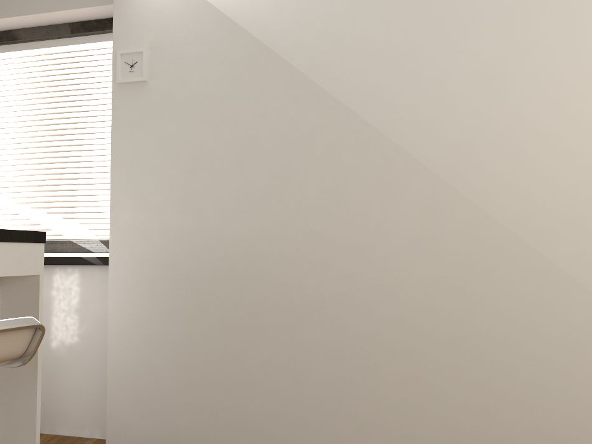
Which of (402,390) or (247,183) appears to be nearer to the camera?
(402,390)

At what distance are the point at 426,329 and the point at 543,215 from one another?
738mm

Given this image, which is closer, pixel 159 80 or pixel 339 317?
pixel 339 317

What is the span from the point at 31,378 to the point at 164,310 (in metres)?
0.70

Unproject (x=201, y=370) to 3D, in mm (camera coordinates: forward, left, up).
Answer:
(2865, 484, -762)

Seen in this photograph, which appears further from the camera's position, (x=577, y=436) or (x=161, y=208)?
(x=161, y=208)

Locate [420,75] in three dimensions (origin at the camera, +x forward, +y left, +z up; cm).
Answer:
(266, -59, 70)

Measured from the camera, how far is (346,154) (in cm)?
273

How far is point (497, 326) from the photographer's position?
2500mm

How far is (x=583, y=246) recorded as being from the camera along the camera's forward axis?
242 centimetres

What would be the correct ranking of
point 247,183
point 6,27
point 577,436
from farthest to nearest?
1. point 6,27
2. point 247,183
3. point 577,436

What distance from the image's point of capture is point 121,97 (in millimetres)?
3080

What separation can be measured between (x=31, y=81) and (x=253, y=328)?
2.23 meters

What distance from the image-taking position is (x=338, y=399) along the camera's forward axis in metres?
2.67

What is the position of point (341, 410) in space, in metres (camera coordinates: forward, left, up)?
(2.66, -0.22, -0.90)

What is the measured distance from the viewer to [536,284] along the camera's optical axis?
97.1 inches

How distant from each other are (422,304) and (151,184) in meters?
1.54

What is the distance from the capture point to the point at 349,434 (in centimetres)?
265

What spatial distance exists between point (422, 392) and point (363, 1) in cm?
190

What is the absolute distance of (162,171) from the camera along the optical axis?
299 cm

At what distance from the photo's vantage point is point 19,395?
98.8 inches

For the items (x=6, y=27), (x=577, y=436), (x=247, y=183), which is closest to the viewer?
(x=577, y=436)

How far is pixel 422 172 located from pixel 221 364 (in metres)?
1.38
